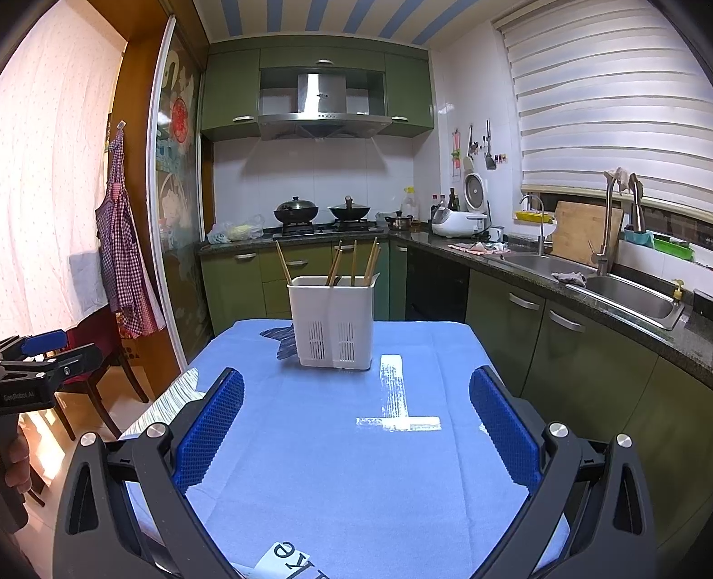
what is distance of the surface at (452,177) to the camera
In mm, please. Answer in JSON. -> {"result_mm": 1964}
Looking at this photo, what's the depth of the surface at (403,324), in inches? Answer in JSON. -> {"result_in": 26.9}
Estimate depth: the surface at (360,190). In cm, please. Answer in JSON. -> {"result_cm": 232.6}
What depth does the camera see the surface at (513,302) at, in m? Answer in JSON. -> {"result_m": 0.845}
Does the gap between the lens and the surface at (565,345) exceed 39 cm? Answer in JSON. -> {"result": true}
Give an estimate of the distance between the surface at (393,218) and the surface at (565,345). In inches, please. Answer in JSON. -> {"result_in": 64.1}
